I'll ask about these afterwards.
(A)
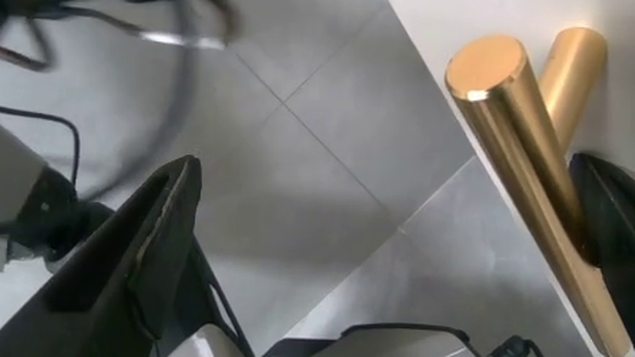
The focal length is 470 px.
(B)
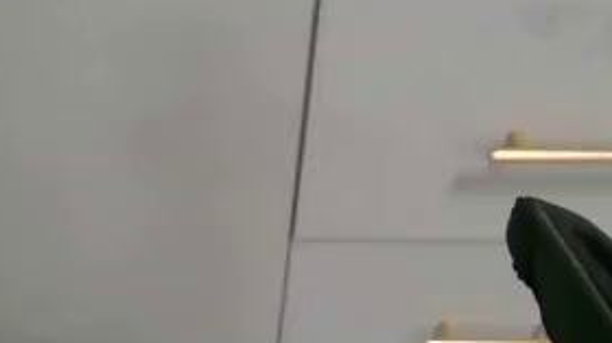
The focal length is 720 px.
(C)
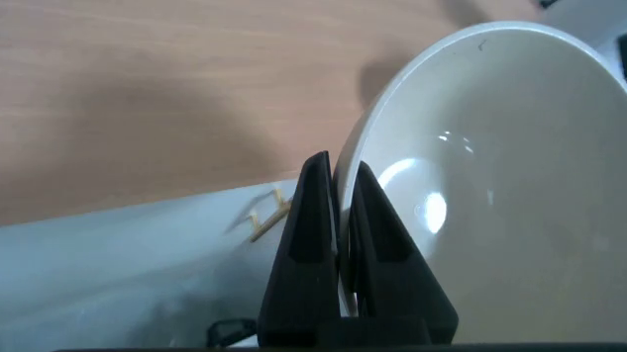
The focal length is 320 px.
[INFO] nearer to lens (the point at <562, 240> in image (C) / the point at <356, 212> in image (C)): The point at <356, 212> in image (C).
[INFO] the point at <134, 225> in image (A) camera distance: 3.7 in.
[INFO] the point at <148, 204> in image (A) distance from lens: 4.0 in.
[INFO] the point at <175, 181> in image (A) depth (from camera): 4.3 in.
